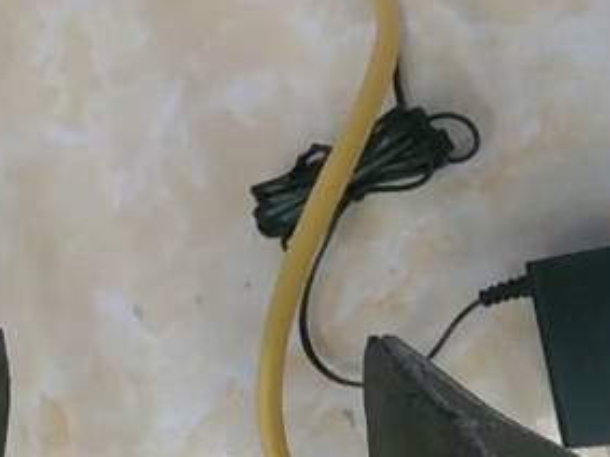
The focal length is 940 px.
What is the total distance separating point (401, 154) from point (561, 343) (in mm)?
67

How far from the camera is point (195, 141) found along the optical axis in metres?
0.316

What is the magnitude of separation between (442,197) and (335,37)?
2.41 inches

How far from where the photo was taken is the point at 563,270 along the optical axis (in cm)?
24.4

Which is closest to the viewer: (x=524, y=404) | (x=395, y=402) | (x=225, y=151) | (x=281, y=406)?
(x=395, y=402)

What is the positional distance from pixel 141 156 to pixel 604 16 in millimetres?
156

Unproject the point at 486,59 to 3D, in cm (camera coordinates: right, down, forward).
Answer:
(5.1, -4.9, 27.5)

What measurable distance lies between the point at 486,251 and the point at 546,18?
0.067 m

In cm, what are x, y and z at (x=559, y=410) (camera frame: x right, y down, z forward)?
(6.3, 4.6, 24.2)

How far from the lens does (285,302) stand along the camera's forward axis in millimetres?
278

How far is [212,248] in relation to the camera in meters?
0.312

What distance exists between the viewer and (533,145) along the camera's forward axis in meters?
0.269

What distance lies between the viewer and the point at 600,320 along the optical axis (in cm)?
23.9

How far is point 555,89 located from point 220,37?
0.110m

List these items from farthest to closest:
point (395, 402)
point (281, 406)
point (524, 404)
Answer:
point (281, 406) → point (524, 404) → point (395, 402)

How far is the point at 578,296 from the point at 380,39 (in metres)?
0.095

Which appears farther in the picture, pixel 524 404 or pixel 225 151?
pixel 225 151

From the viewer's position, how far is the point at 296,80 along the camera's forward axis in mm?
300

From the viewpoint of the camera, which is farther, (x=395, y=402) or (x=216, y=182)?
(x=216, y=182)

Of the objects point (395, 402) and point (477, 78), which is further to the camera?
point (477, 78)

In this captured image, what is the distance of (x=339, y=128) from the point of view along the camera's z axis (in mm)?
294

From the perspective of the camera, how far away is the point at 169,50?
32.1 cm

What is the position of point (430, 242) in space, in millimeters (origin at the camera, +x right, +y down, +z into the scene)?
(36, 4, 281)
